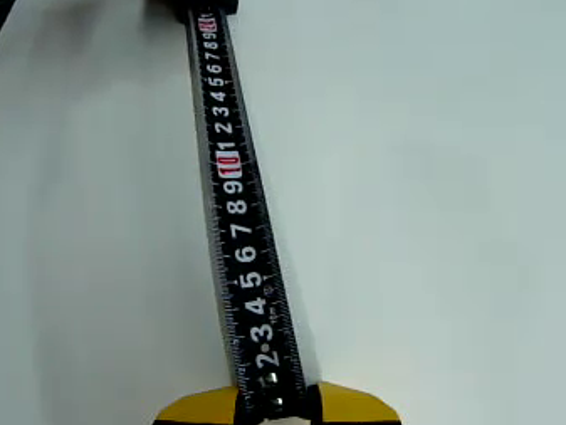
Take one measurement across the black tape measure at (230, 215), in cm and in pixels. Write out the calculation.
True span: about 2.0 cm
Endpoints: (209, 219), (265, 209)
Span in pixels = sqrt((265 - 209)^2 + (219 - 209)^2) = 57 px
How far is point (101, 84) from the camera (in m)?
0.182
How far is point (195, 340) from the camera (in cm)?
13.3
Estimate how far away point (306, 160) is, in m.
0.158
